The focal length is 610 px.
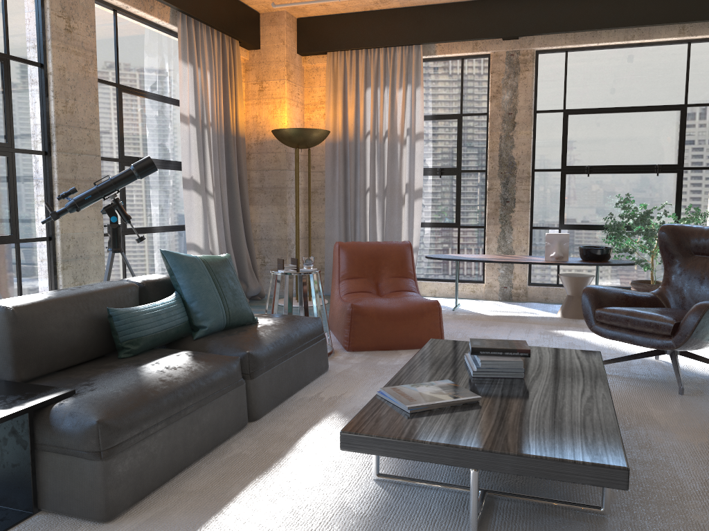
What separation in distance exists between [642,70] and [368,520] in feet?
19.1

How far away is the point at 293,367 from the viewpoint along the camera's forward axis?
11.3ft

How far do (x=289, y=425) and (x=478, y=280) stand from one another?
4423mm

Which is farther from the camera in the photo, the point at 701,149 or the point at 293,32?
the point at 293,32

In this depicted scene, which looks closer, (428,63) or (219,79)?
(219,79)

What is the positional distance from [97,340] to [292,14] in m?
5.28

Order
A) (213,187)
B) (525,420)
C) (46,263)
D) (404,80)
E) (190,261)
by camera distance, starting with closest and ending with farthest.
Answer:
(525,420), (190,261), (46,263), (213,187), (404,80)

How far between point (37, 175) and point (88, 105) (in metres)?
0.72

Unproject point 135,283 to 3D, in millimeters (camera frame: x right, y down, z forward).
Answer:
(-1132, 91, 3172)

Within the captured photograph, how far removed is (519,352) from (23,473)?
6.59 feet

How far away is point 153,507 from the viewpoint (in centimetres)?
218

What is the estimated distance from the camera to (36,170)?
14.5ft

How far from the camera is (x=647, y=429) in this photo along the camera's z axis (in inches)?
116

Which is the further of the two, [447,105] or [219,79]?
[447,105]

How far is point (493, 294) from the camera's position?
6.87 meters

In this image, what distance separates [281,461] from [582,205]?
506cm

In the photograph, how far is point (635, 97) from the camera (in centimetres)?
629

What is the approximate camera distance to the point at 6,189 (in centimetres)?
418

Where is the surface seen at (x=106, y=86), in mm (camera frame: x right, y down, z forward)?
(-2038, -1479, 5055)

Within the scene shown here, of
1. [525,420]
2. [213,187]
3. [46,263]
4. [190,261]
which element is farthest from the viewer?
[213,187]

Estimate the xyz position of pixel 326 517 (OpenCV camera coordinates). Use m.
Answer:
(-0.10, 0.87, 2.11)

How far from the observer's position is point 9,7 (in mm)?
4150

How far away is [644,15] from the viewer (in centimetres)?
595
